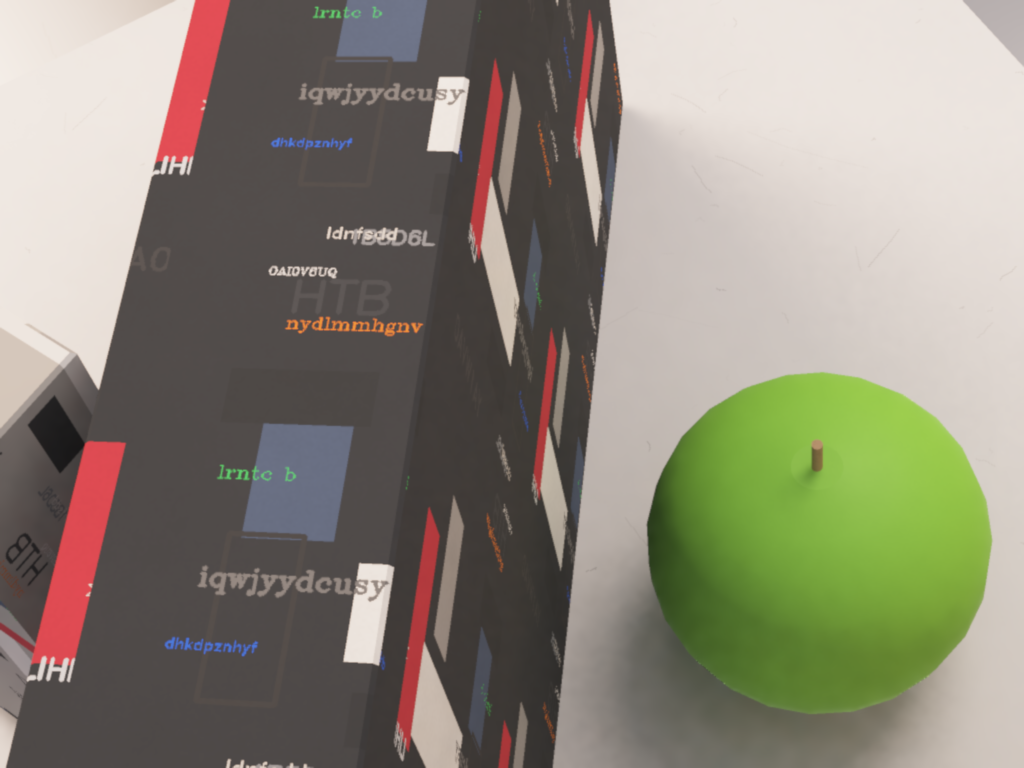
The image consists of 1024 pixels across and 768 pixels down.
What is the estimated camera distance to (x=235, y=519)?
0.326m

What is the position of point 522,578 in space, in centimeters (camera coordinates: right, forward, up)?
(0.2, 44.4, -4.2)

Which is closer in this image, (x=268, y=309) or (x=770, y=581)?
(x=268, y=309)

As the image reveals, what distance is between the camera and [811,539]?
444mm

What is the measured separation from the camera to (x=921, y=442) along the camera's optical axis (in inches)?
18.03

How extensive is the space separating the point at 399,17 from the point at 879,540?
0.521ft

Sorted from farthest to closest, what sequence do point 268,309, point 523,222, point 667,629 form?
1. point 667,629
2. point 523,222
3. point 268,309

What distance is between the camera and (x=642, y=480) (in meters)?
0.539

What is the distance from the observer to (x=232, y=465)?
33.1cm

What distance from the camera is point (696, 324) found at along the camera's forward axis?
22.10 inches

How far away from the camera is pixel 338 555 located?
0.320 m

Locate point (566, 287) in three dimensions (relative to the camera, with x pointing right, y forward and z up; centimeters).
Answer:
(1.3, 49.8, 2.4)

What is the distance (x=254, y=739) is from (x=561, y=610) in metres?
0.207

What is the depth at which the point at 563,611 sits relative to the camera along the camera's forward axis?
0.510 metres

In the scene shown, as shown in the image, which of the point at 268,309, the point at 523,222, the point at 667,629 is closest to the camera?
the point at 268,309

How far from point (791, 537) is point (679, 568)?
0.030m

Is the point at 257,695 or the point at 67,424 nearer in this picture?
the point at 257,695

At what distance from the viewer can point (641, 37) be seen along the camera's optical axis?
2.022 ft

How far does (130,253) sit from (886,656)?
10.39 inches

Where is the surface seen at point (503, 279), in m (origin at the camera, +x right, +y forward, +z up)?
(-0.002, 0.409, 0.021)

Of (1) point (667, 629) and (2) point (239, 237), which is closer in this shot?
(2) point (239, 237)

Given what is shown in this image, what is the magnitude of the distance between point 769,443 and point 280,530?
0.536 feet

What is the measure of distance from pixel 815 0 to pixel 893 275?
0.102 m
